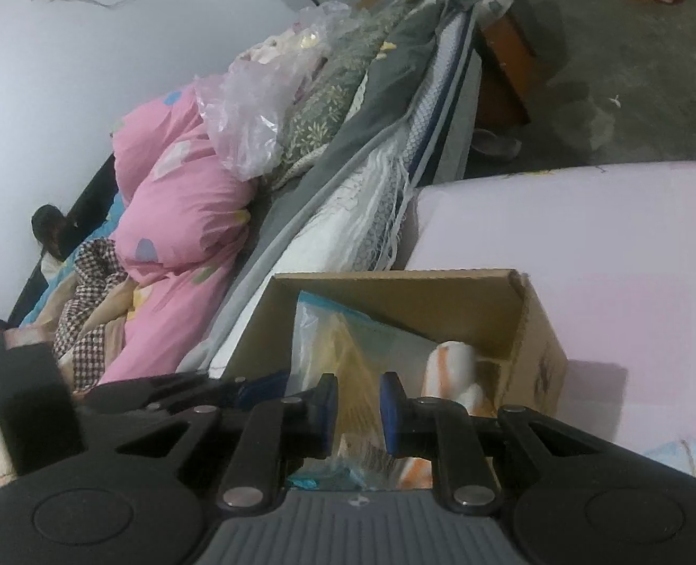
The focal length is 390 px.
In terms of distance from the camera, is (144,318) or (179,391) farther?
(144,318)

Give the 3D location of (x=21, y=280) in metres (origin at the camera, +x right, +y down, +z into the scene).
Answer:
(-1.701, -0.020, 1.538)

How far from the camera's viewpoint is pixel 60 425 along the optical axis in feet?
0.335

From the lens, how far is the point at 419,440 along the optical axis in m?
0.087

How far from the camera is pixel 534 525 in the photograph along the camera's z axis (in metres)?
0.048

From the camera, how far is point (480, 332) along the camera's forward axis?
9.09 inches

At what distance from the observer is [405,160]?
1.564ft

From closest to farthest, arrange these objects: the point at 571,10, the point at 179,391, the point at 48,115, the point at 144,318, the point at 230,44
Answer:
1. the point at 179,391
2. the point at 144,318
3. the point at 571,10
4. the point at 48,115
5. the point at 230,44

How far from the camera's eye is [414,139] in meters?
0.496

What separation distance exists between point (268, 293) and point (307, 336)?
75 millimetres

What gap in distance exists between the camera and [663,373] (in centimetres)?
17.7

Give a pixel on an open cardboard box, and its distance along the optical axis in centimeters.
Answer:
[394,278], 22.0 centimeters

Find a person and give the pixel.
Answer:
(50, 233)

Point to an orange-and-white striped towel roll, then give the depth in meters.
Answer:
[449, 371], 0.244 meters

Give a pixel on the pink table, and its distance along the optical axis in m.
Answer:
(627, 244), 0.236 m

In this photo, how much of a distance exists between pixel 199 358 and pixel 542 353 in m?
0.369

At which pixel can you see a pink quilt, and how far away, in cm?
(182, 222), 52.7 cm

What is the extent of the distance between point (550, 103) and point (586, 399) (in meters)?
1.151

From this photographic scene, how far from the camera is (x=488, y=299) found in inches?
7.57

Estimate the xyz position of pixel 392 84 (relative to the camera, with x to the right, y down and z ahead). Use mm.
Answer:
(63, -288, 523)

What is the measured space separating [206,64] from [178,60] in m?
0.215

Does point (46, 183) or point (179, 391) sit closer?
point (179, 391)
